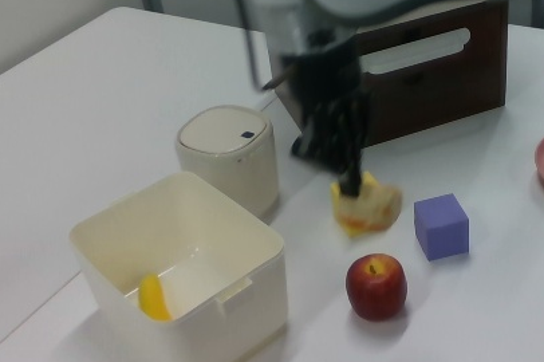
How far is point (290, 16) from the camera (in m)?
0.694
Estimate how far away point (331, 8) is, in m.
0.583
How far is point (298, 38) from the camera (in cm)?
70.4
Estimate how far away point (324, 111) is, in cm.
75.8
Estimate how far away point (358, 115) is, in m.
0.798
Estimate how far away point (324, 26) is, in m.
0.700
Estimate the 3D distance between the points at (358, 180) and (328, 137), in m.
0.078
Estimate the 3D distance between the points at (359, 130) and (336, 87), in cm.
8.1
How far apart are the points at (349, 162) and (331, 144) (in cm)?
2.7
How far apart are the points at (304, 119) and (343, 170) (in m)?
0.077
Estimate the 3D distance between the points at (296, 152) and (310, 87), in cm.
6.3
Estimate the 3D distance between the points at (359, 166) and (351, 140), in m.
0.034
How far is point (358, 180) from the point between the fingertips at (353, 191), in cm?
1.6
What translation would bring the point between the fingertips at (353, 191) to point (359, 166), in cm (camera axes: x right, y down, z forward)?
0.7, -2.6, -1.5
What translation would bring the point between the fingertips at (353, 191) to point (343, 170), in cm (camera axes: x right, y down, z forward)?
-0.9, -2.3, -3.3
